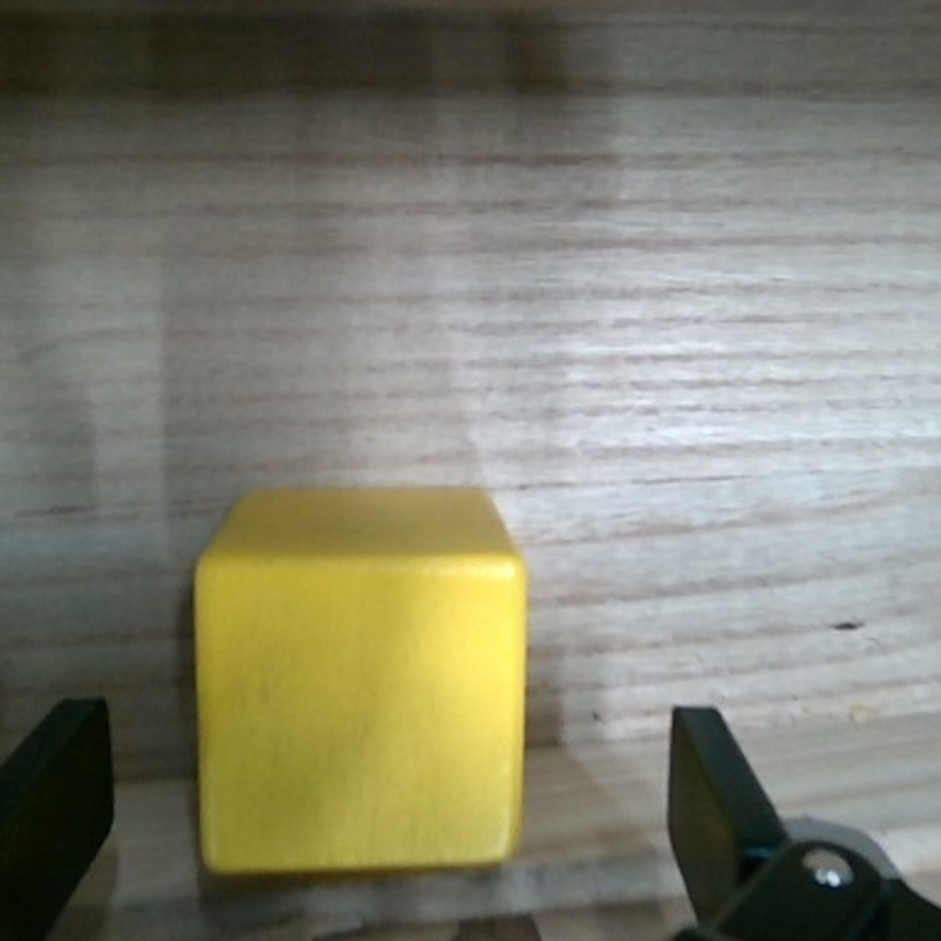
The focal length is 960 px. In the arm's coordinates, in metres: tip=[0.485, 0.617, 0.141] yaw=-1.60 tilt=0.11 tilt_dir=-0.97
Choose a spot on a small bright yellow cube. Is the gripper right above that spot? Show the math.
Small bright yellow cube: at (363, 673)
Going straight down, the gripper lands at: (399, 730)
Error right in the image ≈ -0.005 m
Error up in the image ≈ 0.016 m
Image right, in the arm's axes = (cos(yaw), sin(yaw)) = (cos(-1.60), sin(-1.60)) = (-0.029, -1.000)
Image up, in the arm's axes = (-sin(yaw), cos(yaw)) = (1.000, -0.029)
Move = error right × image right + error up × image up = -0.005 × (-0.029, -1.000) + 0.016 × (1.000, -0.029) = (0.016, 0.005) m
Goal = tip + move = (0.485, 0.617) + (0.016, 0.005) = (0.501, 0.622) m
Distance to move = √(0.016² + 0.005²) = 0.017 m
Lined up (within 0.02 m)? 0.017 < 0.02, so yes
